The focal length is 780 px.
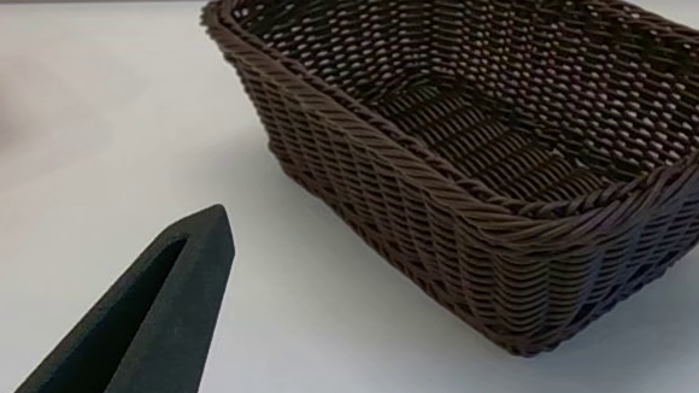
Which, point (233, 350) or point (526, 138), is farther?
point (526, 138)

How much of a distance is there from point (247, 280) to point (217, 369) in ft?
0.201

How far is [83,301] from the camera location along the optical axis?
1.337 ft

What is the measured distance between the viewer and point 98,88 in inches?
23.75

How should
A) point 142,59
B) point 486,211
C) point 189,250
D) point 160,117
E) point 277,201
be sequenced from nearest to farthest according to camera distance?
point 189,250 → point 486,211 → point 277,201 → point 160,117 → point 142,59

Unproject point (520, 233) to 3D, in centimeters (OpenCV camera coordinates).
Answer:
(6.2, 1.3, 27.9)

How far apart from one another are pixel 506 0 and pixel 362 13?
0.093m

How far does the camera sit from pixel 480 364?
0.341 m

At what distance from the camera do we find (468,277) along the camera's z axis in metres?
0.329

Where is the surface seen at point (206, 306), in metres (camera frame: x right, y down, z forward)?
(-0.020, 0.016, 0.116)

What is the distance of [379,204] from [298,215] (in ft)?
0.283

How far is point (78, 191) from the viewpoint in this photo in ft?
1.619

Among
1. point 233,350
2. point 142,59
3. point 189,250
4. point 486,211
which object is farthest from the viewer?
point 142,59

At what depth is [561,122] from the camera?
46.4 centimetres

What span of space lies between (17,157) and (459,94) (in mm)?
289

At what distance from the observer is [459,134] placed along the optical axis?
490 mm

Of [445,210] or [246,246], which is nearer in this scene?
[445,210]

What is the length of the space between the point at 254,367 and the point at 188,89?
287 mm

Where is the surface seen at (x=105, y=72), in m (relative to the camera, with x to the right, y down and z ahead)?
(-0.180, -0.091, 0.625)

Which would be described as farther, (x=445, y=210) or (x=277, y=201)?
(x=277, y=201)

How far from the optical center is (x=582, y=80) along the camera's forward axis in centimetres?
44.6

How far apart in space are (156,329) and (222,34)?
35.4 cm

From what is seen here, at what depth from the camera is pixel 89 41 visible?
26.70 inches
